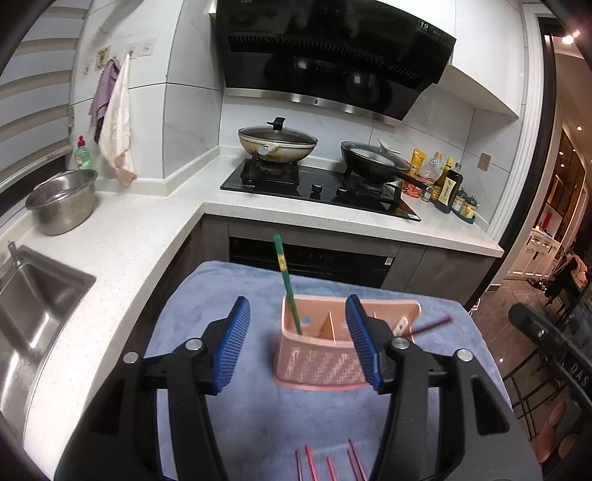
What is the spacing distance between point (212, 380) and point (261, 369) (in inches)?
11.62

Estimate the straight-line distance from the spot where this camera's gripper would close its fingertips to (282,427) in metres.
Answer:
0.24

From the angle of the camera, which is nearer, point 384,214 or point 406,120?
point 384,214

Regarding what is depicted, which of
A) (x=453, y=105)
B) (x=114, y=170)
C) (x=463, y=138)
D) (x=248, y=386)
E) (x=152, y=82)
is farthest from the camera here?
(x=463, y=138)

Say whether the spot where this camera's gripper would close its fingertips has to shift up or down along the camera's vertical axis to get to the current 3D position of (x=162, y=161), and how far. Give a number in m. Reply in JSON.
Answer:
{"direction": "up", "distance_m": 0.274}

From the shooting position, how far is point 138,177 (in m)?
0.59

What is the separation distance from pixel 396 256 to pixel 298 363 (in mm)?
647

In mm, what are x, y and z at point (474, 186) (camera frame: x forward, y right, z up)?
(996, 1039, 313)

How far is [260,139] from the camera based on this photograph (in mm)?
746

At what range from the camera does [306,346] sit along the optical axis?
0.742 ft

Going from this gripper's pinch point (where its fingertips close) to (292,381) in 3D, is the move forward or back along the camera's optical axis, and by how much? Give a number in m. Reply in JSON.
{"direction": "forward", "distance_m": 0.156}

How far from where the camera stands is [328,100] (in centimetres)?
91.8

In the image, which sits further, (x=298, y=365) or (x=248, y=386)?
(x=248, y=386)

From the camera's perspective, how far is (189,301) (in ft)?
1.30

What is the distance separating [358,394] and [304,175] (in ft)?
2.84

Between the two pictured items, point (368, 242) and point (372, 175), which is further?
point (372, 175)

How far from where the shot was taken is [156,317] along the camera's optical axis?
15.50 inches

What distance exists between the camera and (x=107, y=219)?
0.47 meters

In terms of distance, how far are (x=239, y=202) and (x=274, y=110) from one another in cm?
63.4

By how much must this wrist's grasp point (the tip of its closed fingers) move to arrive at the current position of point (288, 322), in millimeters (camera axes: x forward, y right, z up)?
(127, -10, -62)

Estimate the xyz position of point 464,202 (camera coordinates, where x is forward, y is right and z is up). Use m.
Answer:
(0.982, 0.915, 0.206)

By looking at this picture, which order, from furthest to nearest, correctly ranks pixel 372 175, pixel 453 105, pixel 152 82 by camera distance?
pixel 453 105, pixel 372 175, pixel 152 82

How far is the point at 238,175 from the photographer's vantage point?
83.7cm

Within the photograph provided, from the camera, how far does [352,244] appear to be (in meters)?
0.74

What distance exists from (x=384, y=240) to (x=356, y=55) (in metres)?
0.72

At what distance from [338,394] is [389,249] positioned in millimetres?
579

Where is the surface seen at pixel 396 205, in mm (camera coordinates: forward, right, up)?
(873, 415, 145)
